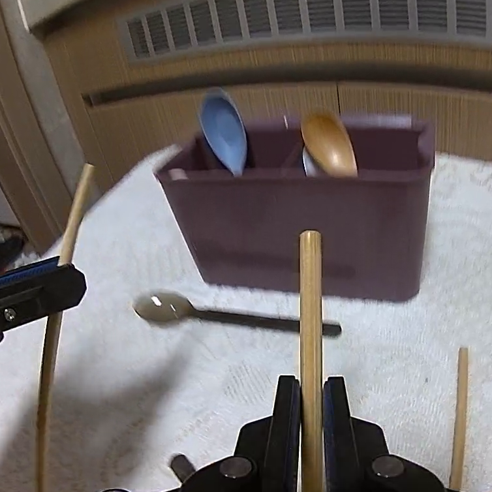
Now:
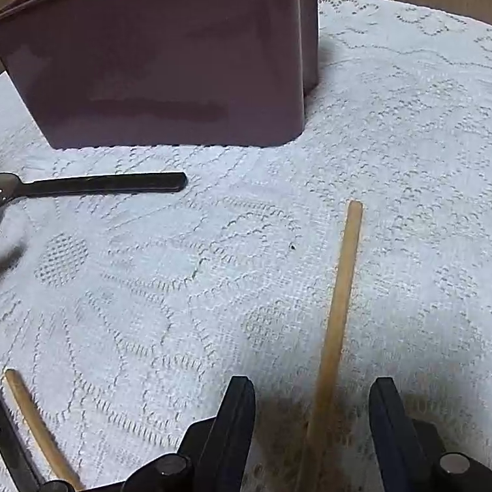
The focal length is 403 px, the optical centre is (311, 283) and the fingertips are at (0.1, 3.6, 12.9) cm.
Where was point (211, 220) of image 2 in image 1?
[367, 361]
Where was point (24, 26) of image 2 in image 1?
[197, 194]
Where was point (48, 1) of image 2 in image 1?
[224, 182]
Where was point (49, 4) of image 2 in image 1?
[225, 184]
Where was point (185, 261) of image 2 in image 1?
[355, 389]
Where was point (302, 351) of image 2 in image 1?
[439, 447]
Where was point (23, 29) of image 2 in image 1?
[195, 196]
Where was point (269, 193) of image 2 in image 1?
[405, 341]
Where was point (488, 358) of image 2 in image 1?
out of view
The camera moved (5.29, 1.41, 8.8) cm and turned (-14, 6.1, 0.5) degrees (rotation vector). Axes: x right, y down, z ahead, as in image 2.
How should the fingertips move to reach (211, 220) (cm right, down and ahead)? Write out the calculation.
In image 1: (367, 361)
Lens distortion: small
Corrected for the turn = (367, 361) rotated by (14, -6.1, -0.5) degrees = (323, 261)
Disparity in x = 323 - 211 = 112 px
Pixels from centre = 323 - 311 = 12 px
Depth = (focal length * move right - pixels from centre * move ahead) / disparity = (403 * 5.29 - 12 * 8.8) / 112 = (2131.87 - 105.6) / 112 = 2026.27 / 112 = 18.1 cm
Right of the camera ≈ -4.6 cm
Down from the camera ≈ -2.9 cm
Offset = (right, down, depth) - fingertips = (-4.6, -2.9, 18.1) - (0.1, 3.6, 12.9) = (-4.7, -6.5, 5.2) cm
If I closed now, would that point be between the fingertips? no
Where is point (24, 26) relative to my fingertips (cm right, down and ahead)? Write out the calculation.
In image 1: (197, 194)
Lens distortion: too large to triangulate
Depth by eye ≈ 13.4 cm
Right of the camera ≈ -14.7 cm
Down from the camera ≈ -13.2 cm
Offset = (right, down, depth) - fingertips = (-14.7, -13.2, 13.4) - (0.1, 3.6, 12.9) = (-14.8, -16.8, 0.5) cm
If I closed now, would that point be between the fingertips? no
